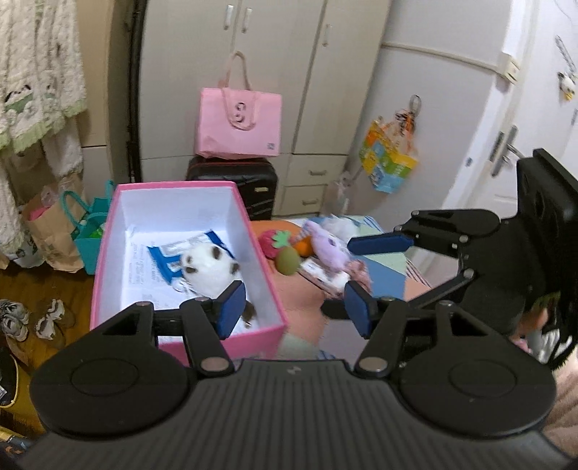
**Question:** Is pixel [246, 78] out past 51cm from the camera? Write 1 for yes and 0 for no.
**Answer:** 1

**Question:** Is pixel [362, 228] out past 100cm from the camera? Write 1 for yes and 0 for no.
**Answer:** 0

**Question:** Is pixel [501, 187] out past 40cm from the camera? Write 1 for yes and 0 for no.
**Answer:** 1

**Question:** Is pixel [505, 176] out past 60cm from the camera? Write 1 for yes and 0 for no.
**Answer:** 1

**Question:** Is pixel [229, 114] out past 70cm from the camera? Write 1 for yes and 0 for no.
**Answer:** 1

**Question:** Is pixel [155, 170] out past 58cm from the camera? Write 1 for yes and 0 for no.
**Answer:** 1

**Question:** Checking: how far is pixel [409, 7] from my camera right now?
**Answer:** about 86.9cm

